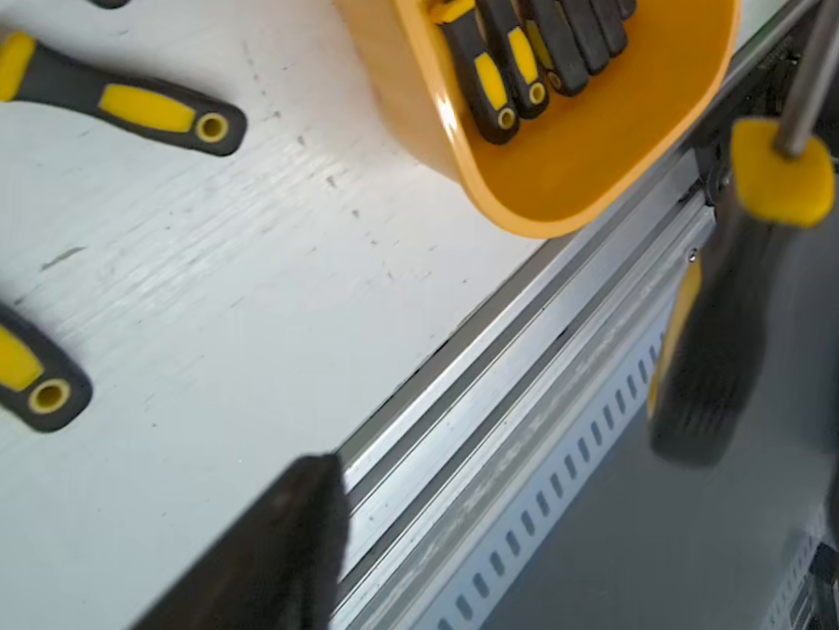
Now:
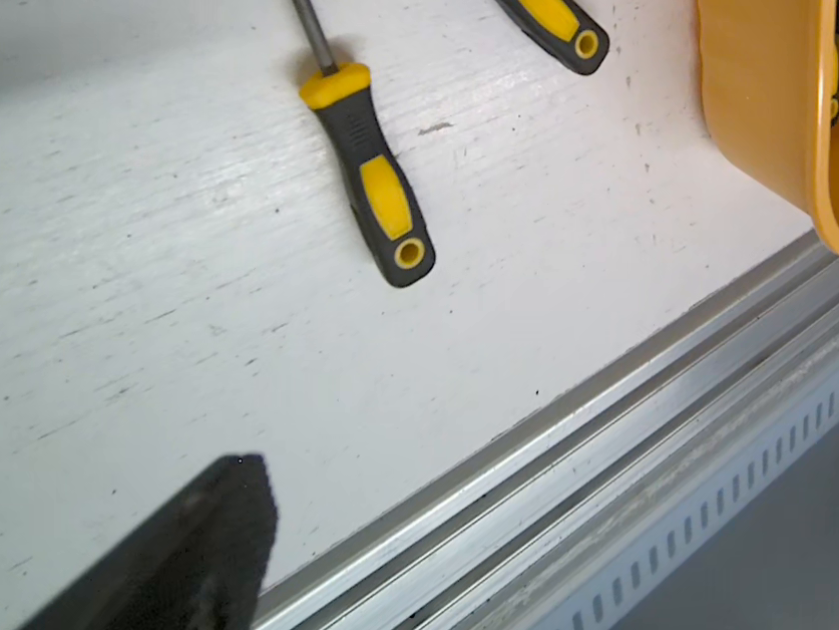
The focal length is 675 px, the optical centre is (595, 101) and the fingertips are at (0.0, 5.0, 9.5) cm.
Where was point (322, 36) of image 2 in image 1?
out of view
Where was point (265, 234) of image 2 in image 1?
out of view
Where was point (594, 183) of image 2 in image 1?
[295, 247]
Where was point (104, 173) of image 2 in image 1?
out of view
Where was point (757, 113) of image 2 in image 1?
[424, 139]
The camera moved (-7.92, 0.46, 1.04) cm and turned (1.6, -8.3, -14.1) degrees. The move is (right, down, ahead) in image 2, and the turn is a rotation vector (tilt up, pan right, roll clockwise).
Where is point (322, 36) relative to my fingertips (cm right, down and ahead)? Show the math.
Match in image 1: out of view, so can't triangulate
Estimated depth ≈ 16.2 cm
Right of the camera ≈ -6.6 cm
Down from the camera ≈ -1.4 cm
Offset = (right, down, depth) - fingertips = (-6.6, -1.4, 16.2) - (0.0, 5.0, 9.5) = (-6.6, -6.4, 6.7) cm
Is that point where the fingertips would close? no
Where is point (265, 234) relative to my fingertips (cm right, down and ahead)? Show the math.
Match in image 1: out of view, so can't triangulate
Estimated depth ≈ 17.5 cm
Right of the camera ≈ -8.6 cm
Down from the camera ≈ 3.2 cm
Offset = (right, down, depth) - fingertips = (-8.6, 3.2, 17.5) - (0.0, 5.0, 9.5) = (-8.6, -1.8, 8.0) cm
Is that point where the fingertips would close? no
